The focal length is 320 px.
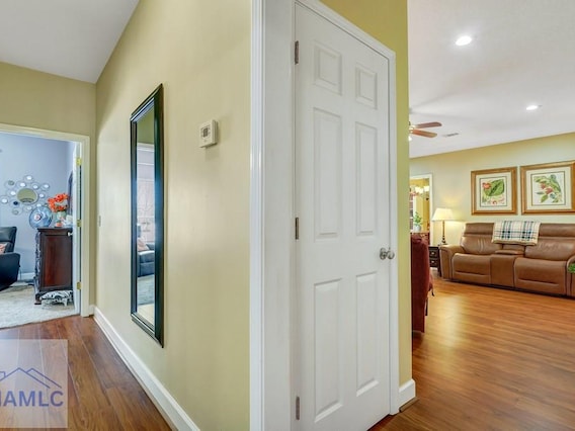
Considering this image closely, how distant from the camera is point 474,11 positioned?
2.31 metres

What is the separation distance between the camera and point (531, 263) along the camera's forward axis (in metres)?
4.60

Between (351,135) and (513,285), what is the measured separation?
4.67 m

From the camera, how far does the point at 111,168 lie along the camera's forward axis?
3103 millimetres

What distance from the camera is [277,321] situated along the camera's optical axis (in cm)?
121

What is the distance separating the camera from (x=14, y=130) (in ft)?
10.9

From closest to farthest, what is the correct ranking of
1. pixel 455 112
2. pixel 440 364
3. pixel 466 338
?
pixel 440 364 → pixel 466 338 → pixel 455 112

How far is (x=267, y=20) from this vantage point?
120 centimetres

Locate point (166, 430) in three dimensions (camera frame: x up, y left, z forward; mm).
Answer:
(-1133, 635, 1730)

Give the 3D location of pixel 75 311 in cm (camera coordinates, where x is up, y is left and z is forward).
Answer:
(-111, 246, 386)

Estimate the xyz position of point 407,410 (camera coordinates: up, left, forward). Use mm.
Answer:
(-1114, -687, 1825)

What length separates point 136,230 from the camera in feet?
7.89

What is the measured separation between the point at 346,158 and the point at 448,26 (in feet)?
5.97

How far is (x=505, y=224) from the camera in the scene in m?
5.38

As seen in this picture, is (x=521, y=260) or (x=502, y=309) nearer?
(x=502, y=309)

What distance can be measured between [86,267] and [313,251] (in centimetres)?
329

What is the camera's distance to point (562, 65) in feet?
9.99

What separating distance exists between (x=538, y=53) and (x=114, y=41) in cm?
382

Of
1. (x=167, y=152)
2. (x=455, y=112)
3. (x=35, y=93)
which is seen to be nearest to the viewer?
(x=167, y=152)

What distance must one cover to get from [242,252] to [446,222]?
6.27m

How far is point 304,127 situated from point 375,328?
1099 millimetres

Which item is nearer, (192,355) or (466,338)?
(192,355)

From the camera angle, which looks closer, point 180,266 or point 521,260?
point 180,266
